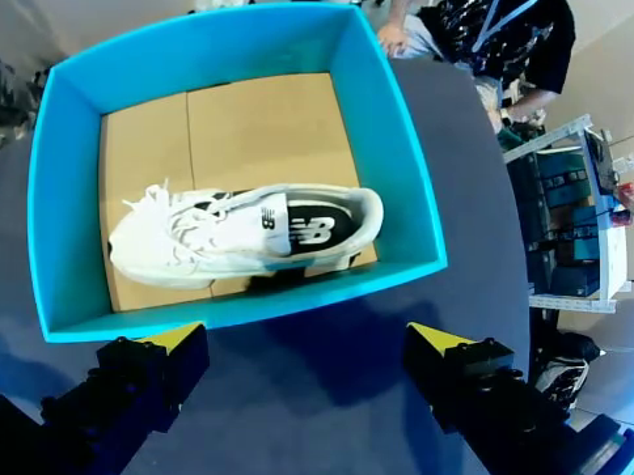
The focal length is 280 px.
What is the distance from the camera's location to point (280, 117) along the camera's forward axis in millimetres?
342

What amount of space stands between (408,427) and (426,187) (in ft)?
1.209

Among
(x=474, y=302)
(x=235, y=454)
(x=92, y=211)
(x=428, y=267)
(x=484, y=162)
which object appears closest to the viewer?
(x=428, y=267)

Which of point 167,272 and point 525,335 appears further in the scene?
point 525,335

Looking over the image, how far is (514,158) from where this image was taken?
1119mm

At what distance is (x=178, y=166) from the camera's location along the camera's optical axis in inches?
12.25

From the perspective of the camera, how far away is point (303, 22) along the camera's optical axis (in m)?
0.247

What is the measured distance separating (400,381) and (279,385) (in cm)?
17.1

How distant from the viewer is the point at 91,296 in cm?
23.5

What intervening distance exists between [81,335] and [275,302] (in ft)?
0.560

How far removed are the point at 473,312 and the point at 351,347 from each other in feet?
0.693

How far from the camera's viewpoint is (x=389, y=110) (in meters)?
0.243

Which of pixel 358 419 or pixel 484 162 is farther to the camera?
pixel 484 162

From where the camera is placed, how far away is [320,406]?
0.324 meters

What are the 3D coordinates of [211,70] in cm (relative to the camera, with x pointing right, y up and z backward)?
(-13.6, 21.8, -29.2)

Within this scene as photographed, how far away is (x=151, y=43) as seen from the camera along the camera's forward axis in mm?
206

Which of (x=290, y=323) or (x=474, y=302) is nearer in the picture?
(x=290, y=323)

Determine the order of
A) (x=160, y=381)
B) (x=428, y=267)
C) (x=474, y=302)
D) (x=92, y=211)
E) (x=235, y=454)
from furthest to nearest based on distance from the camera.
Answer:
(x=474, y=302) > (x=235, y=454) > (x=92, y=211) > (x=428, y=267) > (x=160, y=381)

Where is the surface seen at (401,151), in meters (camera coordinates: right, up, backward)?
(0.081, 0.081, -0.245)

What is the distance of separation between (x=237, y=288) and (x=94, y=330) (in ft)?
0.576

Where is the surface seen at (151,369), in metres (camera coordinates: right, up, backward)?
(-0.047, -0.038, -0.062)

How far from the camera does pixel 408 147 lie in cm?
23.2

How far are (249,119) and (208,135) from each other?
0.189 feet
